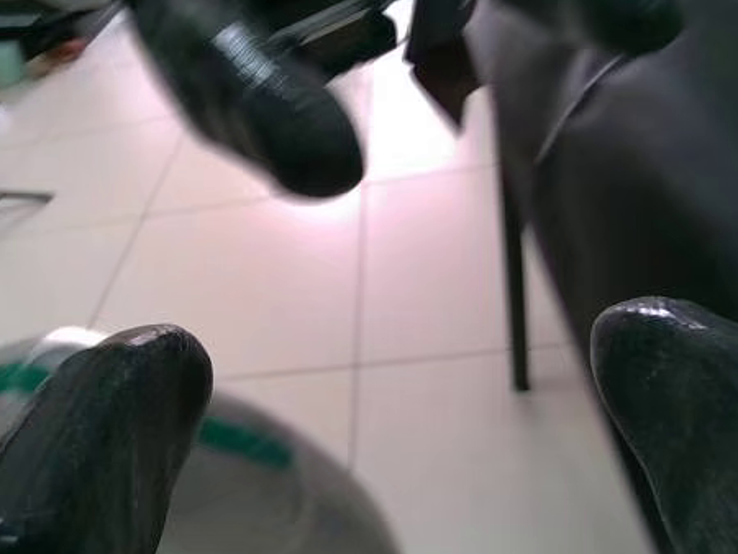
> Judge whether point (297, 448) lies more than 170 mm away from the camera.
Yep
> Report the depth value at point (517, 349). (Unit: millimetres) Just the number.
900
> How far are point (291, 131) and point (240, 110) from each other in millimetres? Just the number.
11
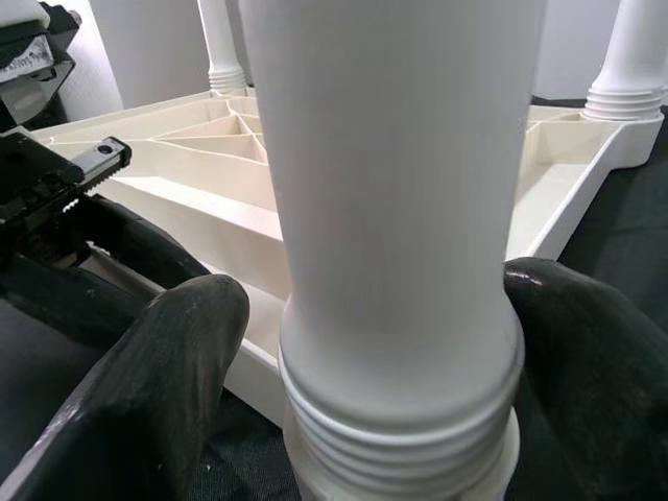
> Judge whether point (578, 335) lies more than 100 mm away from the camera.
Nope
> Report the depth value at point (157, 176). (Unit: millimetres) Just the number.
367
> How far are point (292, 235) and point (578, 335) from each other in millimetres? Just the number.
48
